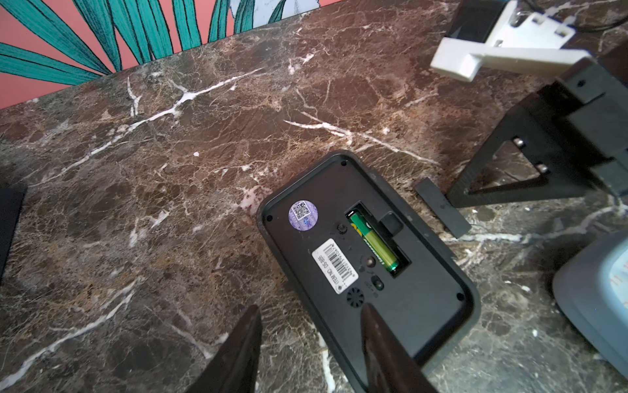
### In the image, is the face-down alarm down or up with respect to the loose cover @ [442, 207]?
down

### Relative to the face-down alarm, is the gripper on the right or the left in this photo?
left

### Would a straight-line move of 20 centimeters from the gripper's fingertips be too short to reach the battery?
no

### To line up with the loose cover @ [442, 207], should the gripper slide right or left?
right

